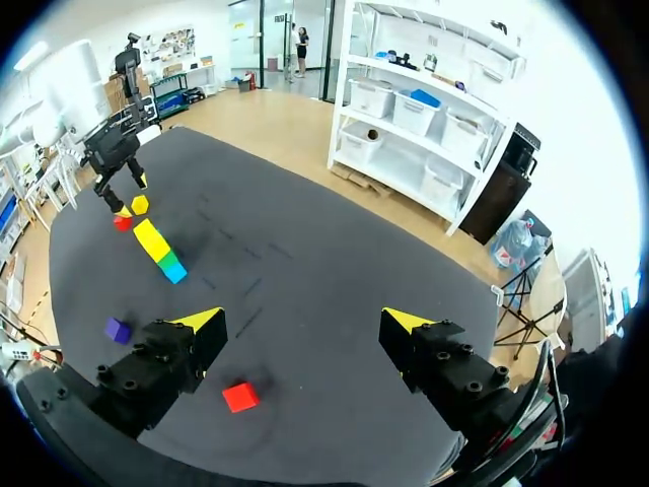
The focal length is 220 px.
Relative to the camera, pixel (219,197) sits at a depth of 0.42 m.
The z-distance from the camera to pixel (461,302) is 0.29 m.
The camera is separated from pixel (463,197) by 1.31 m.
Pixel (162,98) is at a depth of 2.26 m.
